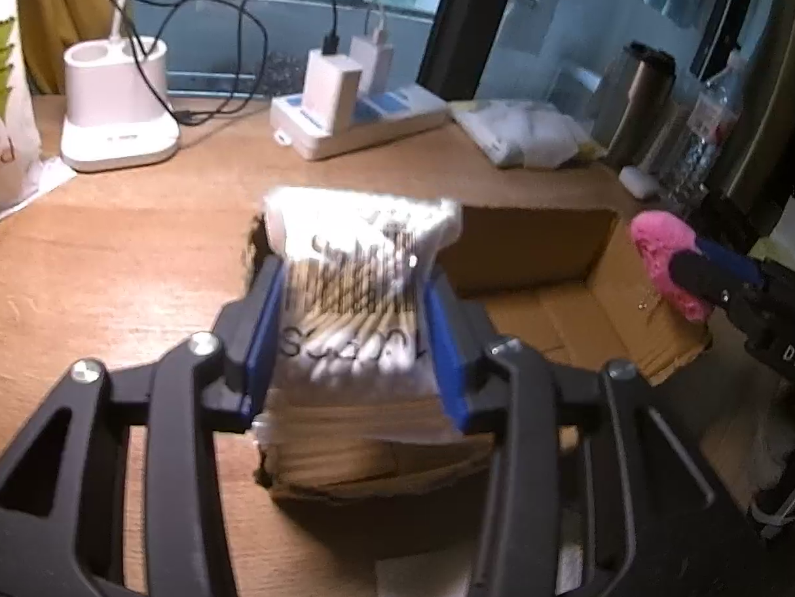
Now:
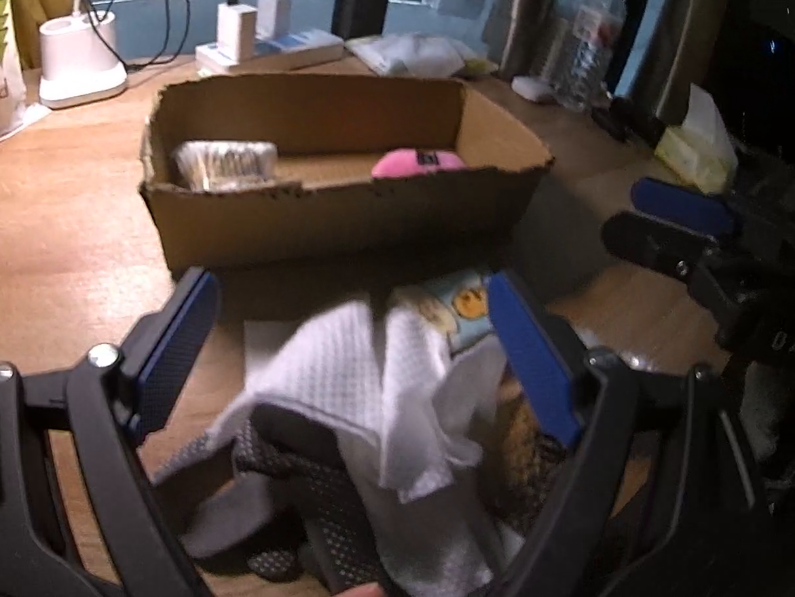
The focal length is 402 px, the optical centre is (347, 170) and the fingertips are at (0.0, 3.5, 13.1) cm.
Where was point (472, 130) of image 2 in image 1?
[613, 273]
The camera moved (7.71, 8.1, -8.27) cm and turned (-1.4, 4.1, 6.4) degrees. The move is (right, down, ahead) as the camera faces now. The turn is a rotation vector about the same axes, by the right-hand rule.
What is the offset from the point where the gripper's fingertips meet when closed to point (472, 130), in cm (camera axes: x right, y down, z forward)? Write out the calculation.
In image 1: (613, 273)
Lens distortion: too large to triangulate
Depth ≈ 34.6 cm
Right of the camera ≈ 11.1 cm
Down from the camera ≈ -3.5 cm
Offset = (right, down, depth) - fingertips = (11.1, -3.5, 34.6) - (0.0, 3.5, 13.1) = (11.1, -7.0, 21.5) cm
If I closed now, would that point be between the fingertips? no
